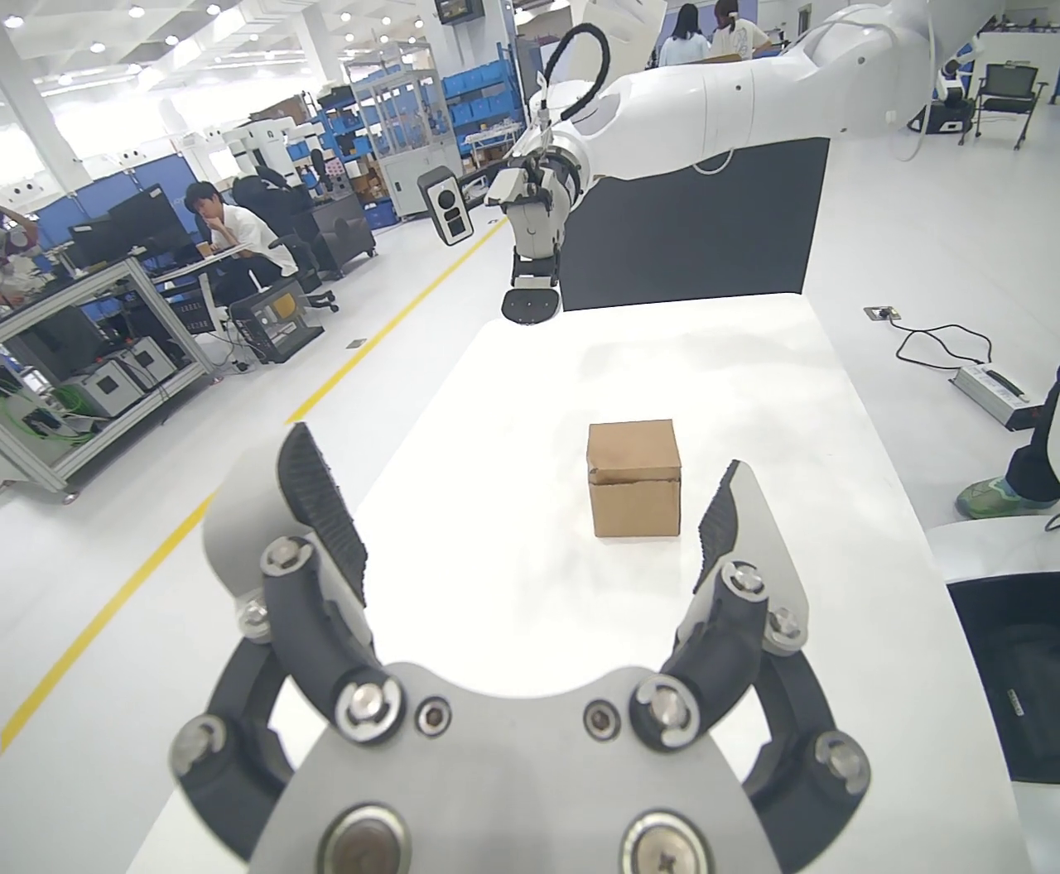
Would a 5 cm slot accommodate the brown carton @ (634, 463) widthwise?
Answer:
no
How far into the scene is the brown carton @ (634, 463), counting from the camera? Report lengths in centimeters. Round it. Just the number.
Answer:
34
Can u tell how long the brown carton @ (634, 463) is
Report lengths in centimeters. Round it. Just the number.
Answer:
11
